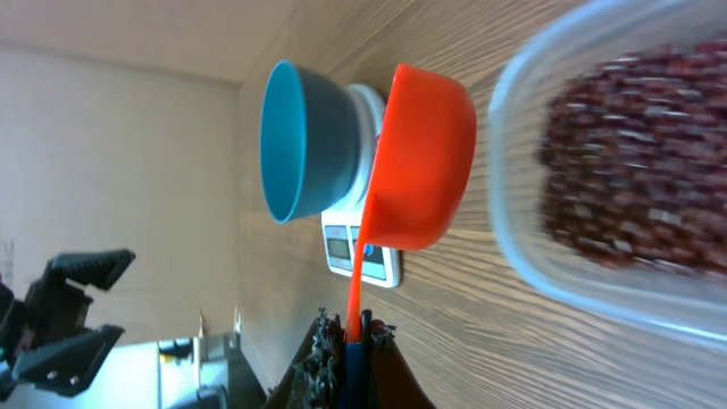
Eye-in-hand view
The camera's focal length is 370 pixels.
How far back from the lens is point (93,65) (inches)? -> 35
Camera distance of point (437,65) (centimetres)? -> 32
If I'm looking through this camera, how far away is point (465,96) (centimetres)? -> 11
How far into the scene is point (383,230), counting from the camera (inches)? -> 4
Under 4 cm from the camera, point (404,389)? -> No
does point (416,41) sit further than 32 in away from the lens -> No
